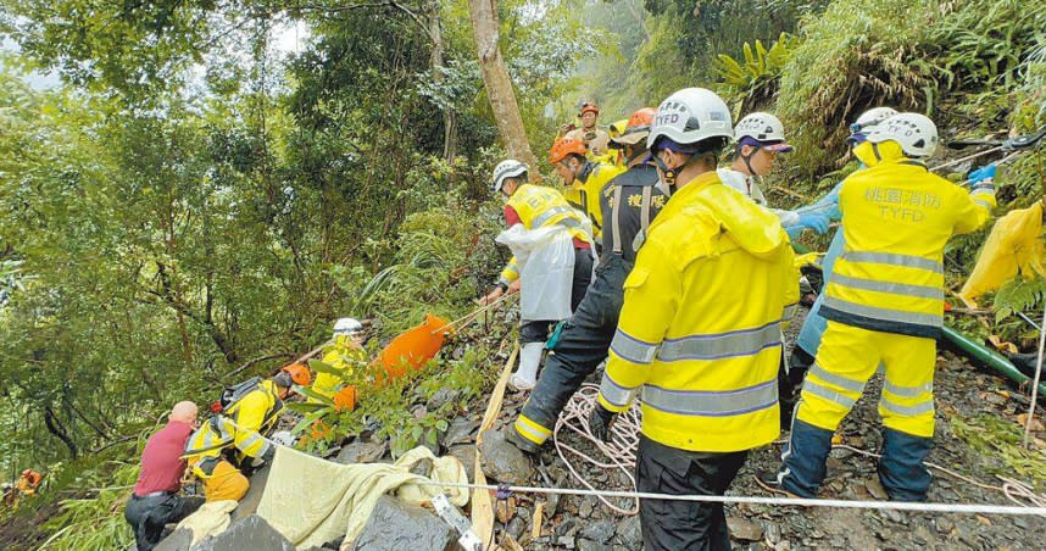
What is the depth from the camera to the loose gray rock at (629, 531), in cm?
229.1
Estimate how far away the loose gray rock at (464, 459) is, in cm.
287.3
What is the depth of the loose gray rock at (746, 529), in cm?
225.4
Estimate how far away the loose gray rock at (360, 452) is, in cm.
320.7
